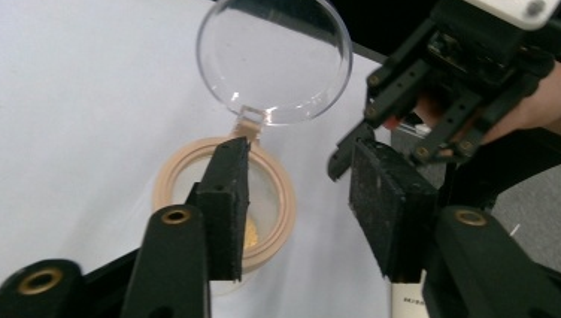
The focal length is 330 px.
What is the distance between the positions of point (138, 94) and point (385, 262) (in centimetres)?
28.6

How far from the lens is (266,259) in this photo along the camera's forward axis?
0.168 metres

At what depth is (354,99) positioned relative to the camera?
1.268 ft

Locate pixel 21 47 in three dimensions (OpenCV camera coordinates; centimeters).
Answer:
(-24.1, -10.4, 29.1)

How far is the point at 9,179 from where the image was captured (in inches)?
9.09

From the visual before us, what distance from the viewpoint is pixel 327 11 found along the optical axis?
0.147 metres

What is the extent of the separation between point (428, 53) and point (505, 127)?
69mm

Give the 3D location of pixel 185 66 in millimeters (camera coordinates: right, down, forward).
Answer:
(-100, -97, 337)

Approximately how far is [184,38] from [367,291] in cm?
31.7

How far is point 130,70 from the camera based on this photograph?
12.32 inches

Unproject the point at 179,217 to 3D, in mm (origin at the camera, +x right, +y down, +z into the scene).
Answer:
(-24, 14, 75)

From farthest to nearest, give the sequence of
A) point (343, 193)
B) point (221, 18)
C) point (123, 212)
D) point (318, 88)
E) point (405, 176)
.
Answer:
point (343, 193)
point (123, 212)
point (318, 88)
point (221, 18)
point (405, 176)

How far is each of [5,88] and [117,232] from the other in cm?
16.4

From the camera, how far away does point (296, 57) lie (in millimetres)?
171

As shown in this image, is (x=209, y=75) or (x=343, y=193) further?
(x=343, y=193)

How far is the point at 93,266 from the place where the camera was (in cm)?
21.9

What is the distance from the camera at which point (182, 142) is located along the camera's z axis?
0.954 ft

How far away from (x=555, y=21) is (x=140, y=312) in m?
0.184

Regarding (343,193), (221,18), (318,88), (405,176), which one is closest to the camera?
(405,176)

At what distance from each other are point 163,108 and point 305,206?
162 millimetres

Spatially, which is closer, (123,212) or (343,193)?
(123,212)

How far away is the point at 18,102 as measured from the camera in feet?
0.863

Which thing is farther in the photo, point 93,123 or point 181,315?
point 93,123
